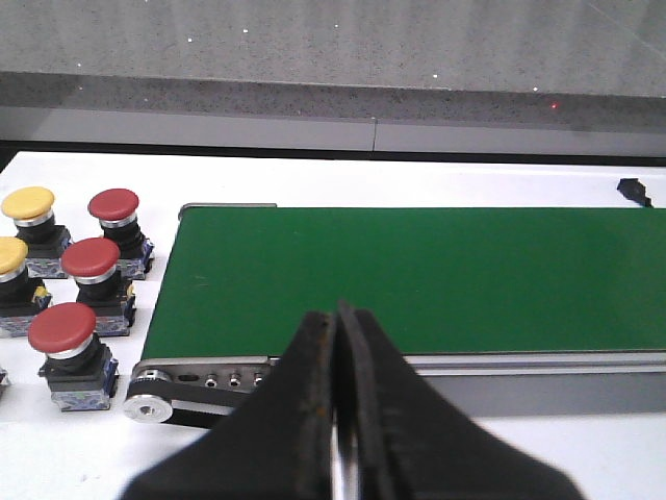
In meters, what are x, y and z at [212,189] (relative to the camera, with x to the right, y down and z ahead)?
(-0.131, -0.041, 0.553)

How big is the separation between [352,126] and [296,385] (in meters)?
0.52

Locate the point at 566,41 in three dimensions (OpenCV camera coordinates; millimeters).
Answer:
(311, -248, 689)

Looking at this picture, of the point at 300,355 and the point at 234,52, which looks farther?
the point at 234,52

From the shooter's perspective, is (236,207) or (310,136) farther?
(310,136)

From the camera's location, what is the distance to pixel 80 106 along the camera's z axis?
1.858 ft

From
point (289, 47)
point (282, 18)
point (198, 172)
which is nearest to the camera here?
point (198, 172)

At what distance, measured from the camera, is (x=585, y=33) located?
28.22 inches

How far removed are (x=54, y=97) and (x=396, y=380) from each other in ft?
1.94

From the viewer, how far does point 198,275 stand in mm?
359

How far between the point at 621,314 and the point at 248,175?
0.39m

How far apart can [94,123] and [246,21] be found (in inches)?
9.74

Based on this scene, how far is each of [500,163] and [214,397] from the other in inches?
18.21

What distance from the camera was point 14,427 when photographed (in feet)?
1.11

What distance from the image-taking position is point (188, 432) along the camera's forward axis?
341 mm

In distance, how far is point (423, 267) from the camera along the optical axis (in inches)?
14.78

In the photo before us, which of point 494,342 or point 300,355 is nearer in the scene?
point 300,355

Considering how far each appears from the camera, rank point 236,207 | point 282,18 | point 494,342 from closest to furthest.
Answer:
point 494,342
point 236,207
point 282,18

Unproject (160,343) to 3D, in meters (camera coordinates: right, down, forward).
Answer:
(-0.106, 0.071, 0.314)

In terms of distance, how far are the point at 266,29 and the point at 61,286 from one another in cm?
41.2

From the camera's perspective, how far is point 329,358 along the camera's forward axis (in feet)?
0.31

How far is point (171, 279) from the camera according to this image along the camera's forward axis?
0.36 metres

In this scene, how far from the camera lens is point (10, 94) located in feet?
1.82
